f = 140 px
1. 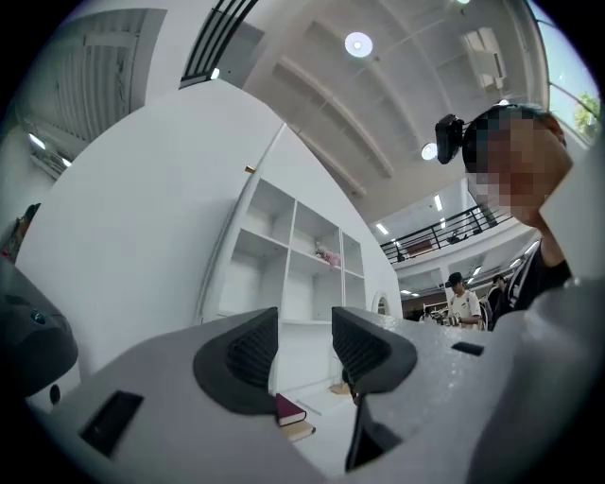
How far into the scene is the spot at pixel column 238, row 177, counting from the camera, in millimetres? 866
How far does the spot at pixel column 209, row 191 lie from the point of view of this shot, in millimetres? 701
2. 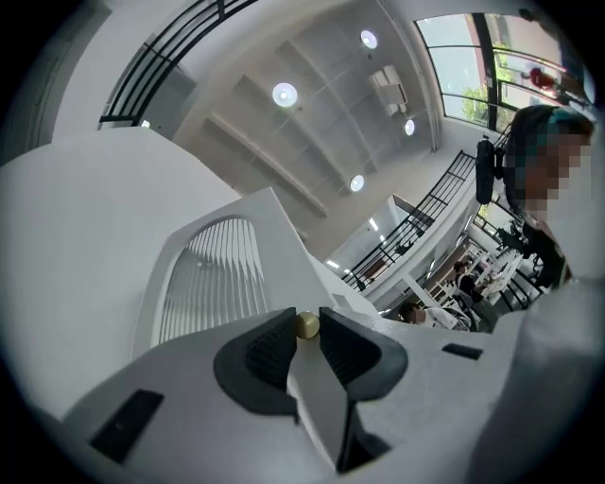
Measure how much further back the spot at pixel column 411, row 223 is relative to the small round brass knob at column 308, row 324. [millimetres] 3905
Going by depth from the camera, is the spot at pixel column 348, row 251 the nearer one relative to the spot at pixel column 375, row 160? nope
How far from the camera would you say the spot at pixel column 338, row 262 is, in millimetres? 6191
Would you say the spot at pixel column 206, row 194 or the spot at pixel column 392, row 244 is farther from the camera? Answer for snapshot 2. spot at pixel column 392, row 244
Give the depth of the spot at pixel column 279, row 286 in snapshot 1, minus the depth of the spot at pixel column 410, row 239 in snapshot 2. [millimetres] -3415
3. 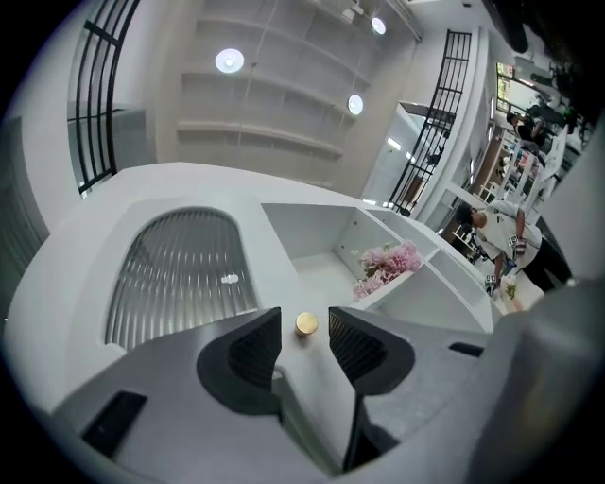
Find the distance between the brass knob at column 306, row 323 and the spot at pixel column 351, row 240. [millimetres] 507
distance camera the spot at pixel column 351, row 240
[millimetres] 583
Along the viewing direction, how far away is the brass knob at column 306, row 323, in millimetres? 120
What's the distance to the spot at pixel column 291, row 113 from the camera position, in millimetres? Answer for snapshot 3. 3257
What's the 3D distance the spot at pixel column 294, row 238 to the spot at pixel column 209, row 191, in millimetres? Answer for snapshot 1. 624
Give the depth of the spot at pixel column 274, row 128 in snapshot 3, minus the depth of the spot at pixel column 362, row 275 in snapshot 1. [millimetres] 2383
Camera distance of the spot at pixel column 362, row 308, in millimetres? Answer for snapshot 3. 180
